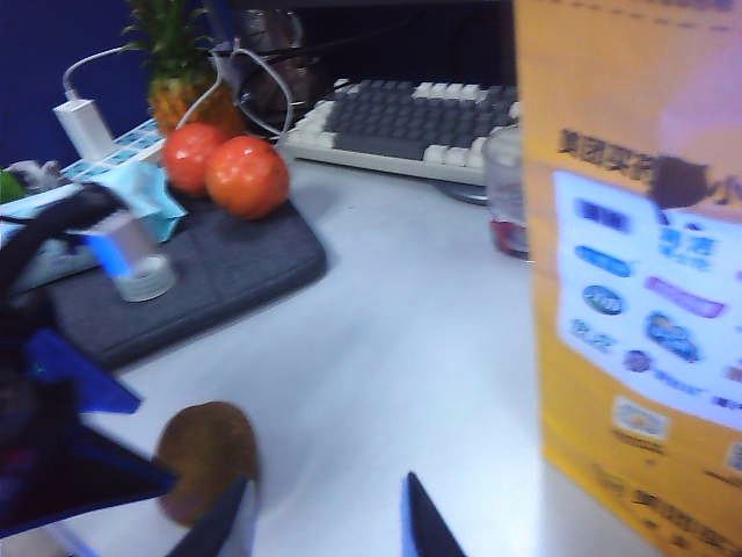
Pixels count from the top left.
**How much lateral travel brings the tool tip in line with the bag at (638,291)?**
My estimate is 9.4 cm right.

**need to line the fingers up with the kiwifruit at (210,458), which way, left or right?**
Left, as far as I can tell.

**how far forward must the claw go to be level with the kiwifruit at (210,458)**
Around 13.3 cm forward.

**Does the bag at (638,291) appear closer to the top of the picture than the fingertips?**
Yes.

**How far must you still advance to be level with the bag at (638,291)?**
Looks like 8.8 cm.

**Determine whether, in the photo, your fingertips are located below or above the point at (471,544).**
The fingertips appear above the point at (471,544) in the photo.

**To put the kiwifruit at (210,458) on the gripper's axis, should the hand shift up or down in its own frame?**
Move down.

